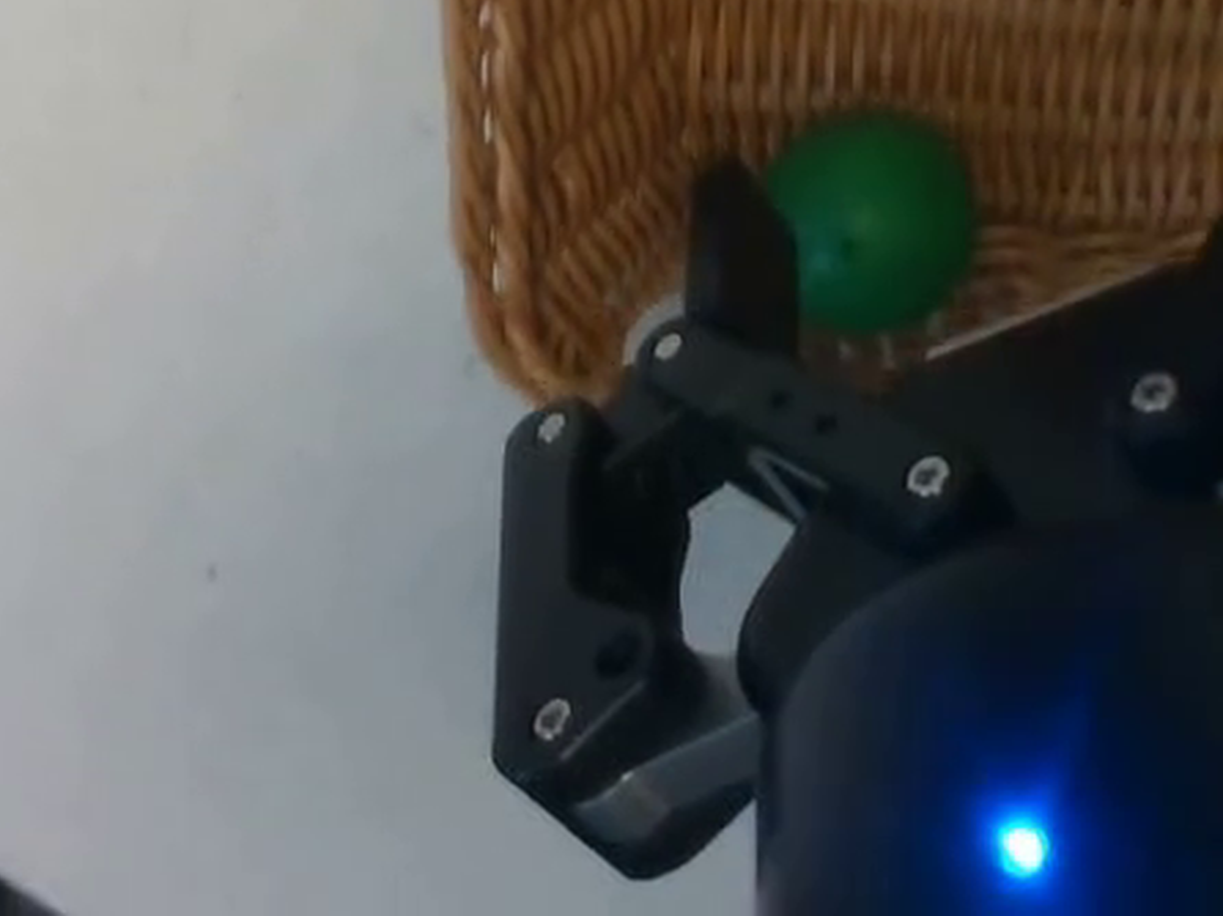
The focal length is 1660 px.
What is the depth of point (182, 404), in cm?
41.7
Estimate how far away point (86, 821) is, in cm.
53.9
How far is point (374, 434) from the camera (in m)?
0.42
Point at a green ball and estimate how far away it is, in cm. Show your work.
Position in the image: (870, 187)
Opposite edges: (849, 116), (908, 325)
Apparent size = sqrt((908 - 849)^2 + (325 - 116)^2) = 217 px
Actual size ≈ 4.1 cm
Depth = focal length * actual size / apparent size = 1660 * 4.1 / 217 = 31.4 cm
